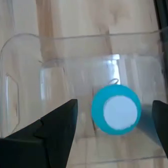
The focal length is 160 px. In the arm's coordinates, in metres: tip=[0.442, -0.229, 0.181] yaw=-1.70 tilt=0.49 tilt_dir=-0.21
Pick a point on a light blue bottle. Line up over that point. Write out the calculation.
Light blue bottle: at (116, 109)
Where the gripper would land: (110, 105)
Gap right in the image ≈ 0.004 m
Gap up in the image ≈ -0.003 m
Image right, in the arm's axes = (cos(yaw), sin(yaw)) = (cos(-1.70), sin(-1.70)) = (-0.129, -0.992)
Image up, in the arm's axes = (-sin(yaw), cos(yaw)) = (0.992, -0.129)
Move = gap right * image right + gap up * image up = 0.004 * (-0.129, -0.992) + (-0.003) * (0.992, -0.129) = (-0.003, -0.004) m
Target = tip + move = (0.442, -0.229) + (-0.003, -0.004) = (0.439, -0.233) m
Distance to move = sqrt((-0.003)^2 + (-0.004)^2) = 0.005 m
Lined up already (within 0.02 m)? 0.005 < 0.02, so yes
